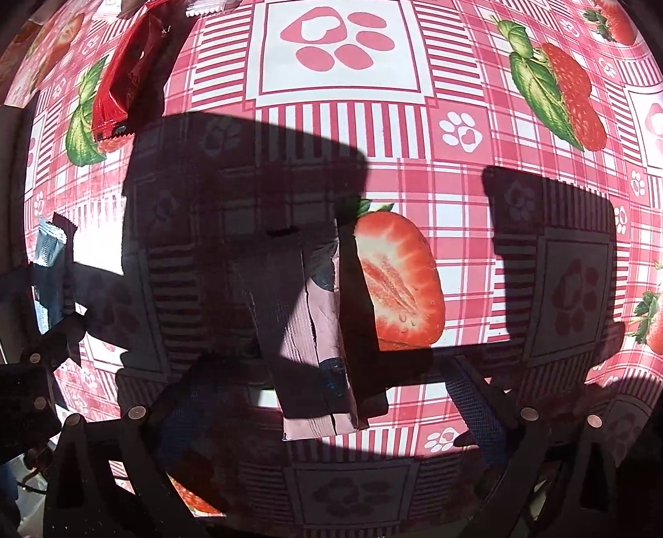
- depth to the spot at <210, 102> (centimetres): 9.6
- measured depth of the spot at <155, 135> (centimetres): 9.8
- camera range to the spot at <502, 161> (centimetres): 10.2
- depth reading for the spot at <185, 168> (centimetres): 10.1
